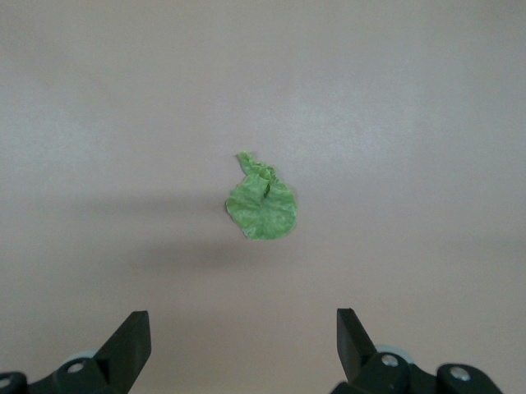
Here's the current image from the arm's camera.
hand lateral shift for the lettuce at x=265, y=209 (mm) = right: 14
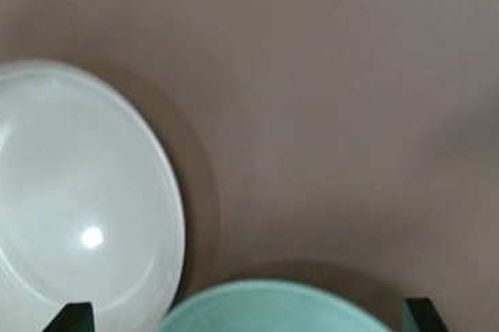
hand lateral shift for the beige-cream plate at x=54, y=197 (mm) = left: 143
